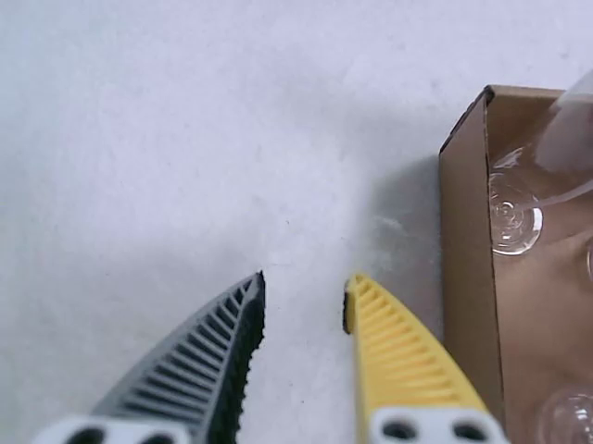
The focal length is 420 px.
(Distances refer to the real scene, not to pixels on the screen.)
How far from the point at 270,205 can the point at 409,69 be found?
0.107m

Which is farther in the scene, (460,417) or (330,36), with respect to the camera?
(330,36)

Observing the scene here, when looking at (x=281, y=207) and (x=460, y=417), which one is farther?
(x=281, y=207)

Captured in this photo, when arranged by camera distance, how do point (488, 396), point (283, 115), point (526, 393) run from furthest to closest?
point (283, 115)
point (526, 393)
point (488, 396)

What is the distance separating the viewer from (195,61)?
0.218 meters

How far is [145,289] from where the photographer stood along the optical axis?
0.584 ft

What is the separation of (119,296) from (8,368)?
0.049 m

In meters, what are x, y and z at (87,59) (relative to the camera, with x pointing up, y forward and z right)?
(0.083, 0.214, -0.107)

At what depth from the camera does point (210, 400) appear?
8.1 cm

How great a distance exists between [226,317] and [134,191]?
109 millimetres

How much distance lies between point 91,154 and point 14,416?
0.114 m

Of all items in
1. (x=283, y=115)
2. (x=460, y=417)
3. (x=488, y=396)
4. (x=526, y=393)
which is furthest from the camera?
(x=283, y=115)

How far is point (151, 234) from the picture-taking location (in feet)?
0.613

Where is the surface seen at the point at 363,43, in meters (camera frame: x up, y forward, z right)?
(0.098, 0.229, 0.036)

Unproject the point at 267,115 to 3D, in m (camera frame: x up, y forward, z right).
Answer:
(0.054, 0.210, -0.015)

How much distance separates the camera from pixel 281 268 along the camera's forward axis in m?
0.184

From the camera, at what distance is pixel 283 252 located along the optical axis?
0.187 m

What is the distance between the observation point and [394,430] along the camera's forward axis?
0.271 ft

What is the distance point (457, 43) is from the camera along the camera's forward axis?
9.12 inches

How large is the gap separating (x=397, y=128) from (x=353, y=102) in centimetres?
2.6

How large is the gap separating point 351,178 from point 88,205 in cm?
12.2

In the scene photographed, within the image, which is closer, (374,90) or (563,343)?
(563,343)

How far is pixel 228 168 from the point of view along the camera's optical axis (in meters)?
0.199
